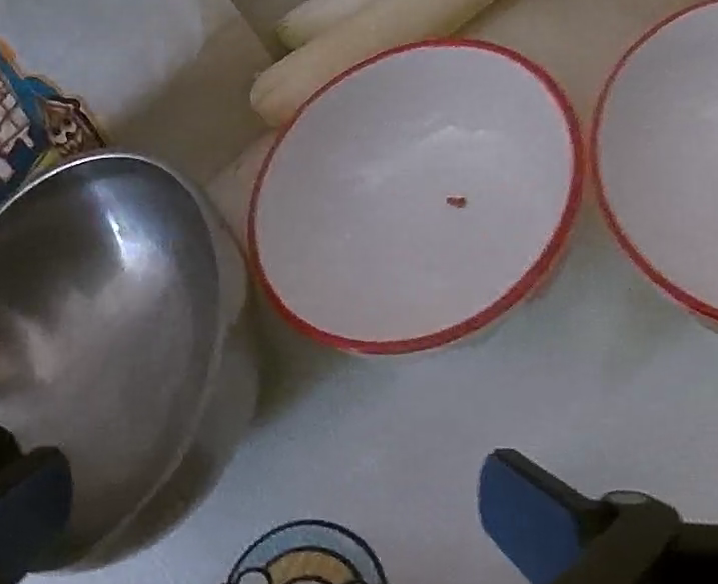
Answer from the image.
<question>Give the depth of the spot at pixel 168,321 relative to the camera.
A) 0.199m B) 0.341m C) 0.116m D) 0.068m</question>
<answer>A</answer>
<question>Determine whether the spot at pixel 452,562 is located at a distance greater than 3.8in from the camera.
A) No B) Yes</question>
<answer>B</answer>
